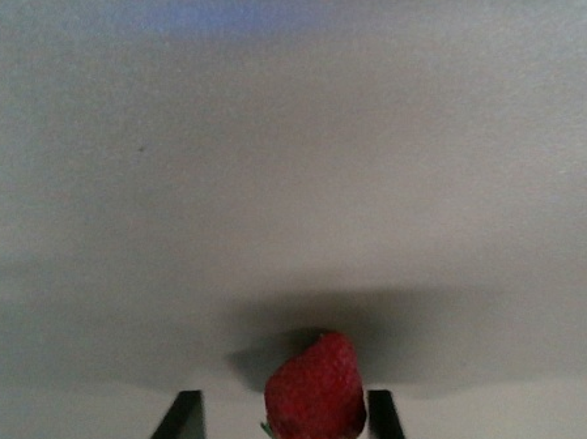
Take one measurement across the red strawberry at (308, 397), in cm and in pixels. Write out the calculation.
Real size ≈ 2.9 cm
Edge pixels: (264, 397), (362, 397)
Size in pixels = 362 − 264 = 98 px
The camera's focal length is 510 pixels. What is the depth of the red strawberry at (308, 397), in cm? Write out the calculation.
Distance from the camera = focal length × real size ÷ size in pixels = 510 × 2.9 ÷ 98 = 15.1 cm
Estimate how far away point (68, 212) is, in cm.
13.6
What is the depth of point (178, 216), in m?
0.135
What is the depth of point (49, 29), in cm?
10.8
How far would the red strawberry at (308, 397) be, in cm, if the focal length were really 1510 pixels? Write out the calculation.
Distance from the camera = focal length × real size ÷ size in pixels = 1510 × 2.9 ÷ 98 = 44.7 cm
